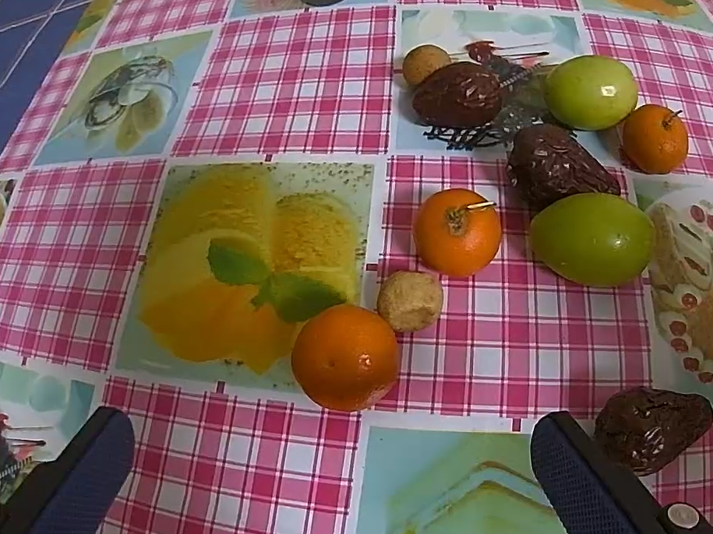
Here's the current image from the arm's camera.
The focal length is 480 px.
When pixel columns are numbered from the left, which object has the smaller column index, the orange at (344, 360) or the tangerine at (655, 135)? Answer: the orange
Viewed from the camera, which direction does the tangerine at (655, 135) move if it trades places with the orange at (344, 360): left or right? Answer: left
